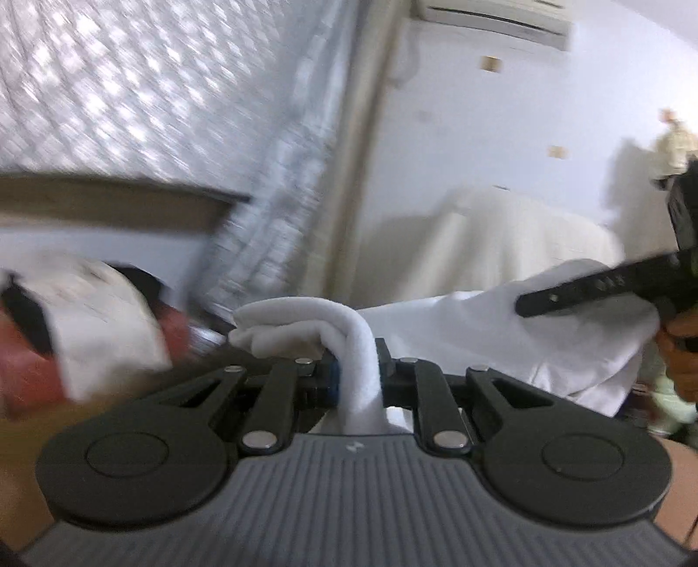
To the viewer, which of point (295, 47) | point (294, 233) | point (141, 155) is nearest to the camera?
point (141, 155)

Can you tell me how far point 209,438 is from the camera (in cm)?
6.1

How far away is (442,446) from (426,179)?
143.4 centimetres

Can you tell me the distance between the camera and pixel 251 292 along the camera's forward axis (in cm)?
107.0

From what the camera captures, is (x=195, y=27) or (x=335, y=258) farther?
(x=335, y=258)

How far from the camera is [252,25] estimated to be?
67.6 centimetres

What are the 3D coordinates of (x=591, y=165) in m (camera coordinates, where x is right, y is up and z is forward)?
(1.075, 0.508, 1.102)

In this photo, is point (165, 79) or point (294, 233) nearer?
point (165, 79)

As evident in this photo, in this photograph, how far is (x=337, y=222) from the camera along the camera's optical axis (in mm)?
1290

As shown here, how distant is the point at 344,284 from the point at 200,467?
1.340 metres

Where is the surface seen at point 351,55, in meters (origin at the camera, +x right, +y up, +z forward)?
(-0.005, 0.918, 1.110)

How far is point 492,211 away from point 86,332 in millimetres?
1127

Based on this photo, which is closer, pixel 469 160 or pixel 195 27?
pixel 195 27

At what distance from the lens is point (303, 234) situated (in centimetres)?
120.3

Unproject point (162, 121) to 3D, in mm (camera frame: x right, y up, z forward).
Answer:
(-417, 344, 564)

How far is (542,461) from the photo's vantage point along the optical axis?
0.168ft

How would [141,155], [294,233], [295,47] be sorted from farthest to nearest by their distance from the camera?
[294,233]
[295,47]
[141,155]

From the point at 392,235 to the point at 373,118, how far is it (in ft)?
1.767

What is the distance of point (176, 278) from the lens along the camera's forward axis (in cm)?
91.4

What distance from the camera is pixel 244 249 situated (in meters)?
1.032

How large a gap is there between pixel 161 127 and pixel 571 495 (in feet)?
2.583

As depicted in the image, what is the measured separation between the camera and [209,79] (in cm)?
63.3

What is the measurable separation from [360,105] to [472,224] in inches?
26.39
